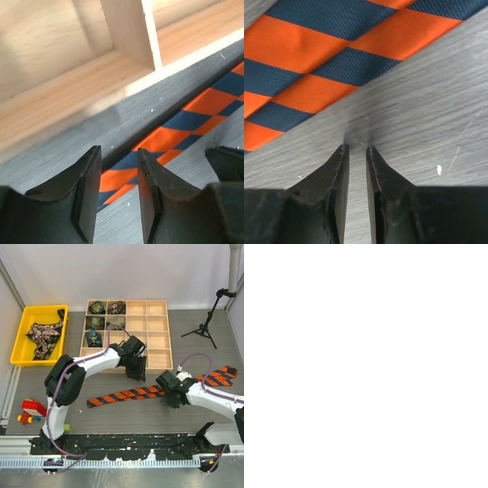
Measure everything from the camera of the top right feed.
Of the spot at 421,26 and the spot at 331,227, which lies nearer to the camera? spot at 331,227
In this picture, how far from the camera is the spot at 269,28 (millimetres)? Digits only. 113
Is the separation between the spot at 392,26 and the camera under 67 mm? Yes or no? No
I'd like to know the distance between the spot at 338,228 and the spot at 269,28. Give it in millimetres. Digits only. 99
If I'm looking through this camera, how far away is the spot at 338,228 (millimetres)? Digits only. 89
